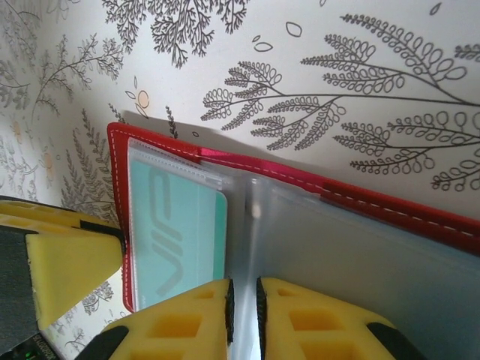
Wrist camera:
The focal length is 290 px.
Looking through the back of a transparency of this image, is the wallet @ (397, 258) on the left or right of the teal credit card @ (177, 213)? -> Left.
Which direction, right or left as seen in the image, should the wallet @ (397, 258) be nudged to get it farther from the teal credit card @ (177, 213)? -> Right.
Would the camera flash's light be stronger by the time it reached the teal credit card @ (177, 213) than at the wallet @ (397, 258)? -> No.
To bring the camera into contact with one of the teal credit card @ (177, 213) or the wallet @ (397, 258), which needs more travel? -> The teal credit card.
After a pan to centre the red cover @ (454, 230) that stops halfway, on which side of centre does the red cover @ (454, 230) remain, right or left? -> Right.
